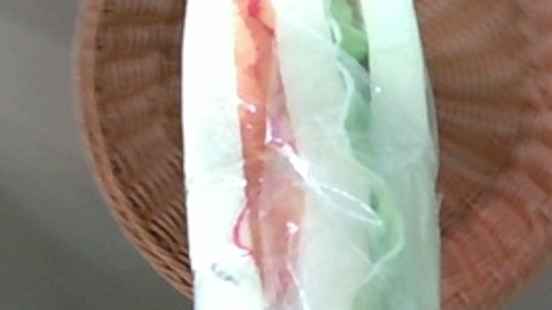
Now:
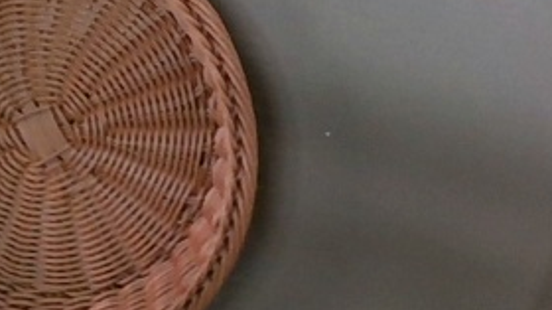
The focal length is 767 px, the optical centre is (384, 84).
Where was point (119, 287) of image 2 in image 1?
hidden
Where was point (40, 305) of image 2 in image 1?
hidden
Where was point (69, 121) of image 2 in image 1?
hidden
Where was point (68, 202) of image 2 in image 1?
hidden
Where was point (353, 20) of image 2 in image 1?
out of view
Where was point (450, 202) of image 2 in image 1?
out of view
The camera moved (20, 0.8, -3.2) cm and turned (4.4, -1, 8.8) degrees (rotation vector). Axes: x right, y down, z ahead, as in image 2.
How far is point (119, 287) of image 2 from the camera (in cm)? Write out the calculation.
Same point in image 1: hidden, so can't triangulate
Estimated depth ≈ 49.5 cm
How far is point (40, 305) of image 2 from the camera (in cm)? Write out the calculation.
Same point in image 1: hidden, so can't triangulate
Estimated depth ≈ 49.8 cm
